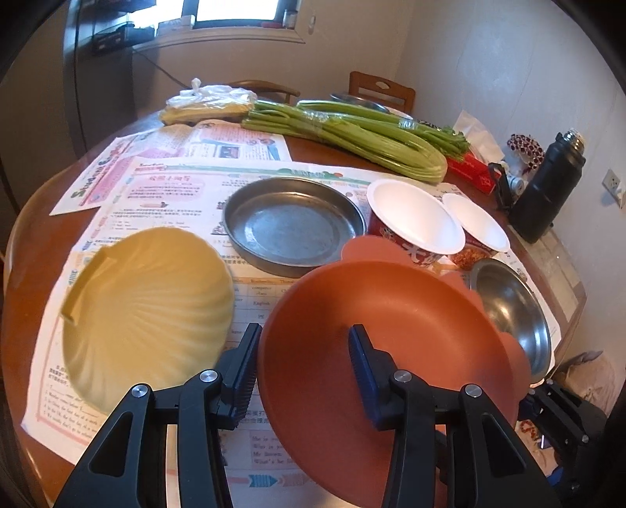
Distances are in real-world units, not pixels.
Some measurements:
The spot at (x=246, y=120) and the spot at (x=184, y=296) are 0.391 m apart.
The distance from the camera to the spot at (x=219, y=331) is 0.152 m.
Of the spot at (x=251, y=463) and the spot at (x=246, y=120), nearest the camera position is the spot at (x=251, y=463).
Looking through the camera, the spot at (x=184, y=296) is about 0.163 m away.
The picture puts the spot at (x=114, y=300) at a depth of 0.146 m.
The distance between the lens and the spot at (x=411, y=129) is 0.407 m.
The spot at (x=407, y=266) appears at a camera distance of 0.137 m.
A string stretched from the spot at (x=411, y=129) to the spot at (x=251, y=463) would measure 0.560 m.
